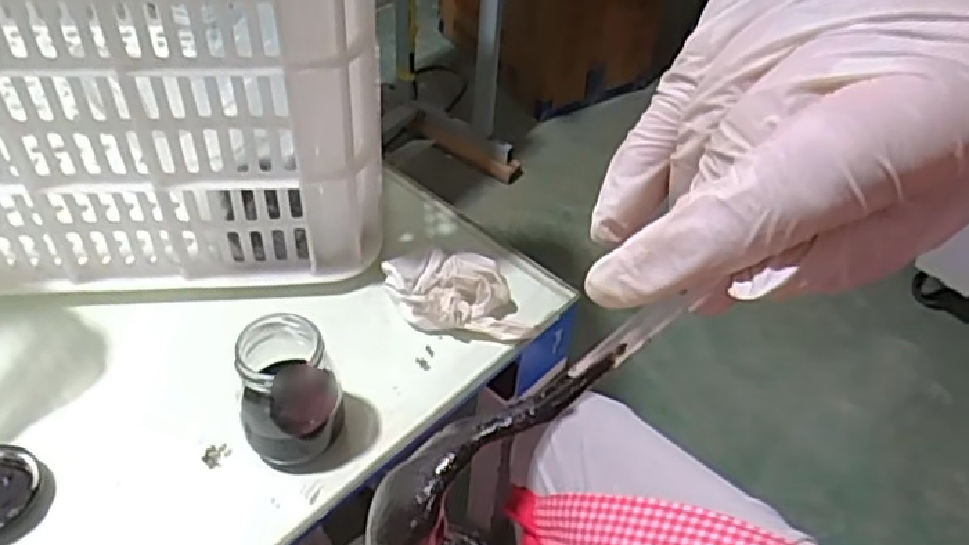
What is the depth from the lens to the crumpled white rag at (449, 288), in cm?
62.5
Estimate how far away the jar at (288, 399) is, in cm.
51.5
